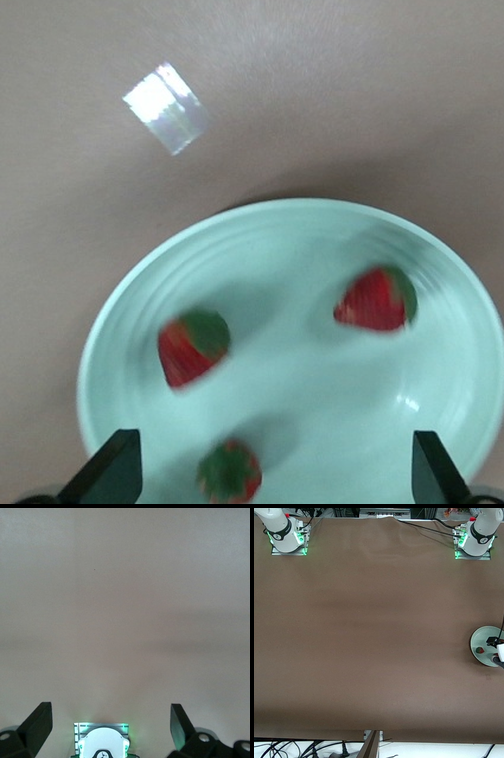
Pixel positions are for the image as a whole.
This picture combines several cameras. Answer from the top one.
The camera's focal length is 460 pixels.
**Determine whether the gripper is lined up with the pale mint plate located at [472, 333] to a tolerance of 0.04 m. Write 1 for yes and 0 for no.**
0

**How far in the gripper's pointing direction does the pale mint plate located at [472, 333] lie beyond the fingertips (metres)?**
0.061 m

